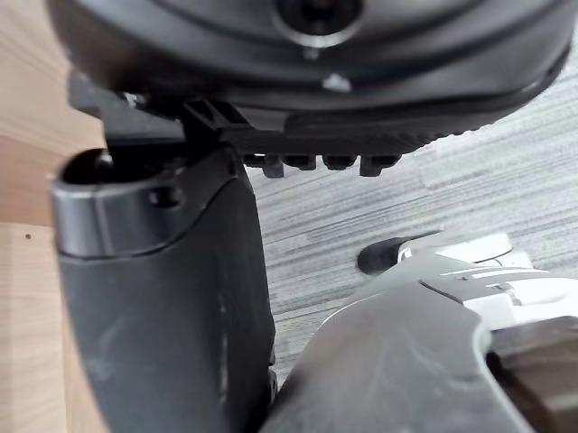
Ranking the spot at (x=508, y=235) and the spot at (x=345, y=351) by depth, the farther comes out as the spot at (x=508, y=235).
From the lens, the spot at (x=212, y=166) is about 58 millimetres away.
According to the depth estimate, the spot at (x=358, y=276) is 543 millimetres from the camera.
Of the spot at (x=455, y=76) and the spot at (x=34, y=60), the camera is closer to the spot at (x=455, y=76).
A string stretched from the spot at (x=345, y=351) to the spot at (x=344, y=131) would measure 57 millimetres.
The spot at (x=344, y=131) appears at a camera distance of 64 millimetres.
